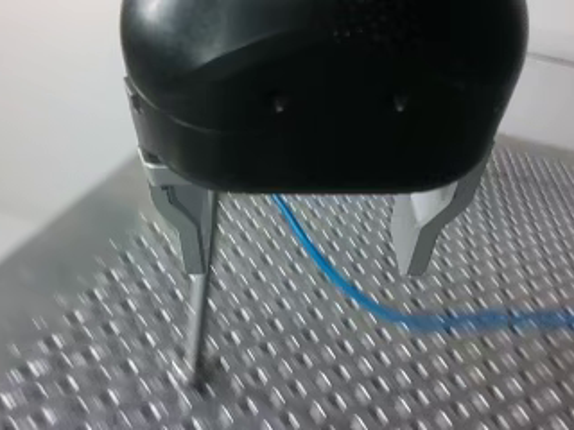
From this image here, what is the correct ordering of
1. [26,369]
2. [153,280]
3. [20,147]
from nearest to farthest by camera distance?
[26,369], [153,280], [20,147]

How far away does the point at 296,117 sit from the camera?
8.3 cm

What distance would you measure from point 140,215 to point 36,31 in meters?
1.08

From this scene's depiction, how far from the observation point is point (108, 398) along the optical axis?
0.796ft

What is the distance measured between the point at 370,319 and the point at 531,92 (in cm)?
86.4

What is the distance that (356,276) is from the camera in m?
0.36

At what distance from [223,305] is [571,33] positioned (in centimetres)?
89.0

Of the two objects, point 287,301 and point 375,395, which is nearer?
point 375,395

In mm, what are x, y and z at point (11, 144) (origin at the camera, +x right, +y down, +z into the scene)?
(-725, -187, 1414)

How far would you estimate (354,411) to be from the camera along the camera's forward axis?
264mm

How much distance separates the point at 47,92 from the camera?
1.32 metres

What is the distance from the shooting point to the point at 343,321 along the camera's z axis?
32.2cm

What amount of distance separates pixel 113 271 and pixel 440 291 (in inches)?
8.28

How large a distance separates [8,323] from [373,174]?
0.798 feet

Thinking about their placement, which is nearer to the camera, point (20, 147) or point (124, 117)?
point (124, 117)

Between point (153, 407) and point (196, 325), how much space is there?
42 millimetres

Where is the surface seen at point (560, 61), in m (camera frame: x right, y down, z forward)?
(0.480, -0.269, 0.994)

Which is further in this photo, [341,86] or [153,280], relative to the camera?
[153,280]

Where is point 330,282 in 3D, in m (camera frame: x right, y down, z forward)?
(0.028, 0.043, 0.352)

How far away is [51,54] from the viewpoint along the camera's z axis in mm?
1269

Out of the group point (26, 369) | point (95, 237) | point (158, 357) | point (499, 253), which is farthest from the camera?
point (499, 253)

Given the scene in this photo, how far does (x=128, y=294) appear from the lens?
305mm

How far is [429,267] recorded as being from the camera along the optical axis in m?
0.39
